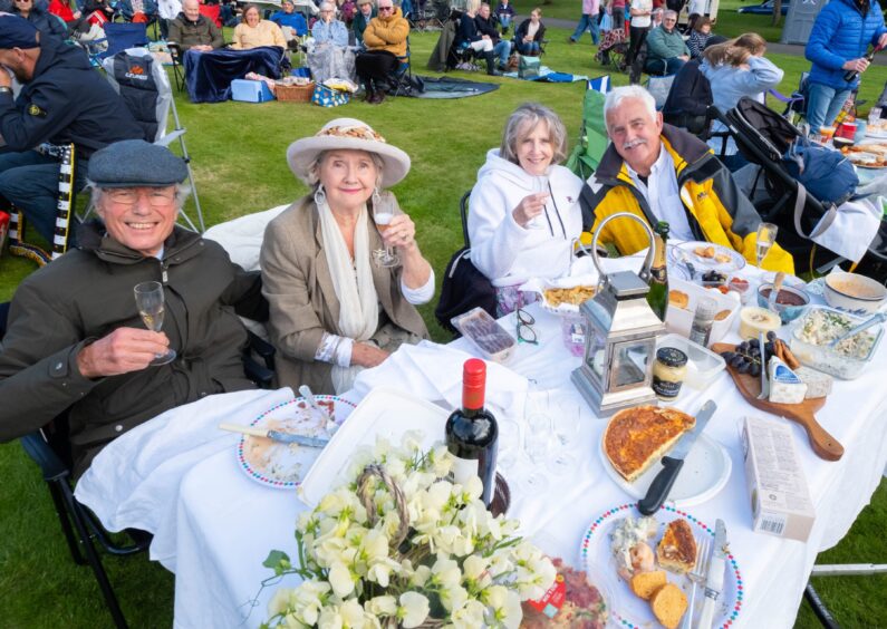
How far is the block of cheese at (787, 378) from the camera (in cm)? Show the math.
Endpoints: (777, 356), (777, 403)
Real size ~ 14.7 cm
Apparent size = 403 - 356 = 47 px
Focal length ~ 560 px
Distance = focal length * real size / apparent size = 560 * 14.7 / 47 = 175.1 cm
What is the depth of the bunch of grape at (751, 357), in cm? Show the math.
Endpoints: (725, 363), (776, 337)
Real size ~ 19.7 cm
Apparent size = sqrt((776 - 725)**2 + (363 - 337)**2) = 57 px
Distance = focal length * real size / apparent size = 560 * 19.7 / 57 = 193.5 cm
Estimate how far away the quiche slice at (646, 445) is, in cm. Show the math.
Endpoints: (615, 472), (682, 411)
Real size ~ 26.2 cm
Apparent size = sqrt((682 - 615)**2 + (472 - 411)**2) = 91 px
Distance = focal length * real size / apparent size = 560 * 26.2 / 91 = 161.2 cm
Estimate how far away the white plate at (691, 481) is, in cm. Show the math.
Endpoints: (605, 471), (732, 460)
Real size ~ 34.6 cm
Apparent size = sqrt((732 - 605)**2 + (471 - 460)**2) = 127 px
Distance = focal length * real size / apparent size = 560 * 34.6 / 127 = 152.6 cm
